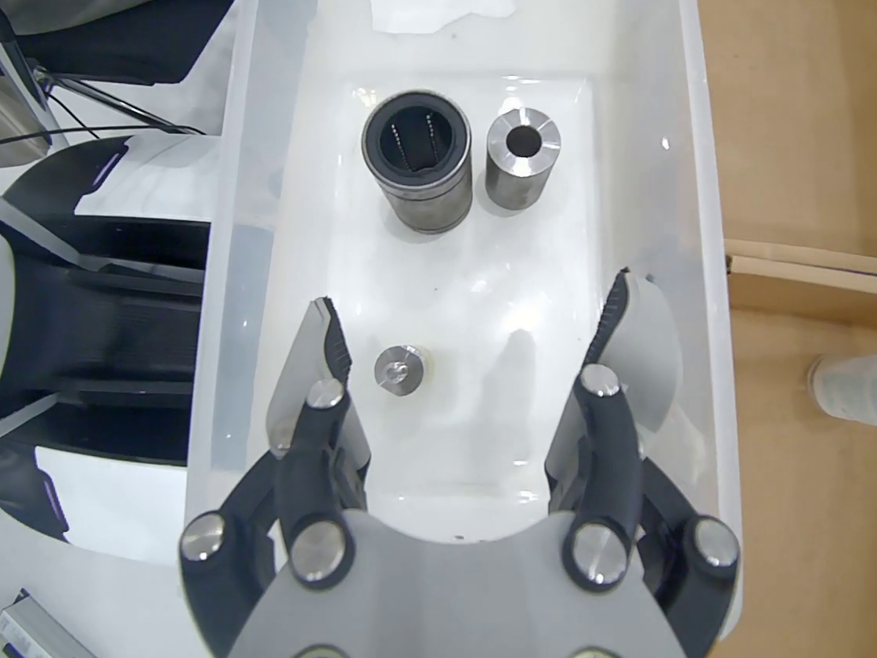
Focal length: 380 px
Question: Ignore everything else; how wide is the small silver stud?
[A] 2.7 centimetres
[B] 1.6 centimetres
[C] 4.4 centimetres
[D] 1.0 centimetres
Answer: [A] 2.7 centimetres

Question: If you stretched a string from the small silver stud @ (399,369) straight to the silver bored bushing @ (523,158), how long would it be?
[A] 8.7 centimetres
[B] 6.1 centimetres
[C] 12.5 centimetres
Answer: [C] 12.5 centimetres

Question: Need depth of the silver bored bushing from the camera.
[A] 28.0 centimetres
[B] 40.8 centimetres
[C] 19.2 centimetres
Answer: [C] 19.2 centimetres

